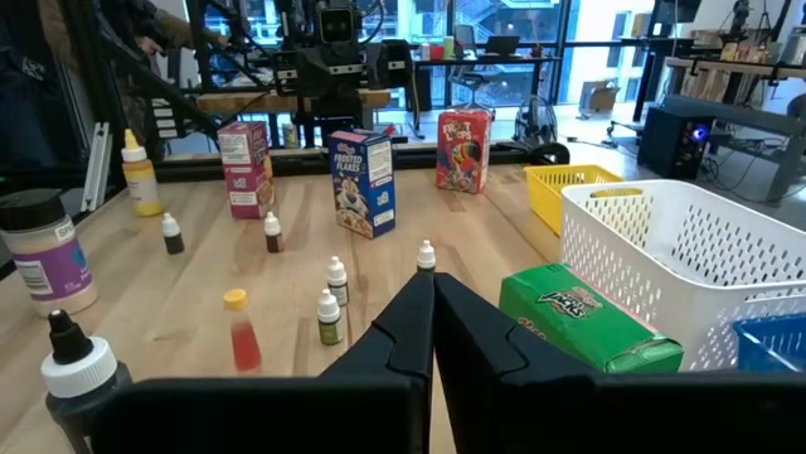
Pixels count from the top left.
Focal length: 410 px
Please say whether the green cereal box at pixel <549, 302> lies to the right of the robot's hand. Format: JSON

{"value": true}

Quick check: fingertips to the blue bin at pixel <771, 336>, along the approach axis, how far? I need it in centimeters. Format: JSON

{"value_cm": 13.7}

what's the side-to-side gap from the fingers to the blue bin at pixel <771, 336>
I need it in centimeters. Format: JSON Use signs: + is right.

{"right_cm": 24.2}

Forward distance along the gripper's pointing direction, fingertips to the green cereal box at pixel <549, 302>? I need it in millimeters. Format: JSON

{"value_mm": 65}

